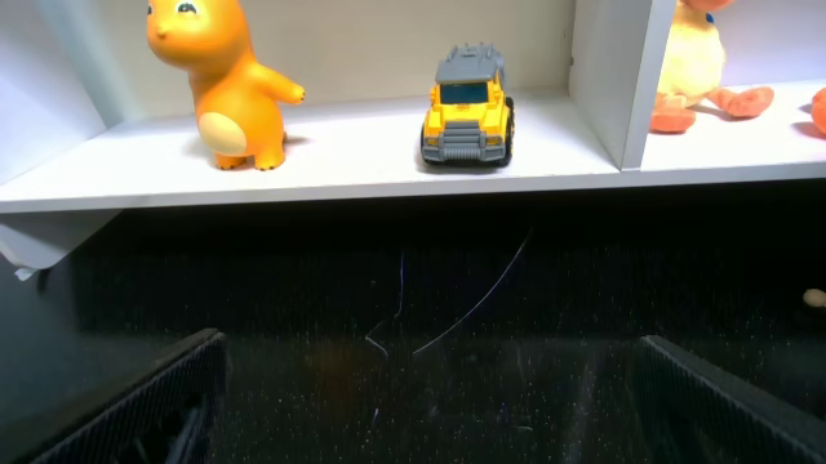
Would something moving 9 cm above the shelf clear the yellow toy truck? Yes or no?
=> yes
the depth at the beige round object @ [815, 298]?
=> 29.5 cm
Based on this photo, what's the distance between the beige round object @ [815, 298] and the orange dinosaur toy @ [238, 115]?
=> 44.1 cm
